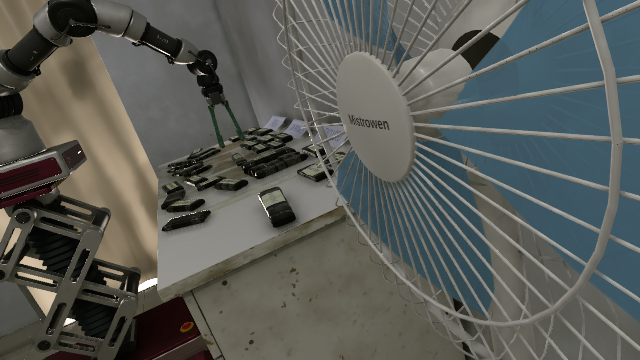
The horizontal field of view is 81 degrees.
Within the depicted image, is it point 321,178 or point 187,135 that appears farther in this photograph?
point 187,135

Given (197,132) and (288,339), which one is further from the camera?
(197,132)

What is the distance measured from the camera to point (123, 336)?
47.87 inches

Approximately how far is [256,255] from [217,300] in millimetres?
110

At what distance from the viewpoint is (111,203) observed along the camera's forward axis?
214.7 centimetres

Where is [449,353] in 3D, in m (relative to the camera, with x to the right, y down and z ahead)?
(0.328, 0.439, 0.948)

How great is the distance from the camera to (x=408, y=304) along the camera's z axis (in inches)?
33.83

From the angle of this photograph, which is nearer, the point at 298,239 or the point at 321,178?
the point at 298,239

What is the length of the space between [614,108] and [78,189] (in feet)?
7.892

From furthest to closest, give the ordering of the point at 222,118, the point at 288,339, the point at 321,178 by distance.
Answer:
the point at 222,118 > the point at 321,178 > the point at 288,339

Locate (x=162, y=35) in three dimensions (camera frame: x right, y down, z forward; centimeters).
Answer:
(-44.1, -40.5, 104.8)

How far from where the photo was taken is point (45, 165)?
1053mm

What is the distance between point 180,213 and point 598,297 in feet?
2.862

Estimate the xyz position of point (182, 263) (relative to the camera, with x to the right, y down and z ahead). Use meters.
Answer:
(-0.250, 0.152, 0.682)

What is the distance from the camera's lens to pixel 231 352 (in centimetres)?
70.9

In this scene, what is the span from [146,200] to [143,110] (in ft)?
1.749

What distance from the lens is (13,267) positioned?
1060 mm

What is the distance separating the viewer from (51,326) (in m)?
1.187

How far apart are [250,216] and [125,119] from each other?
64.58 inches

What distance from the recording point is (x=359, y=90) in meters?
0.216

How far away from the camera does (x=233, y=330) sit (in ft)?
2.300

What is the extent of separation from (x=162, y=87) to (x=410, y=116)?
2.147 meters

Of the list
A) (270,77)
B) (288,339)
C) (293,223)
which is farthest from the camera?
(270,77)
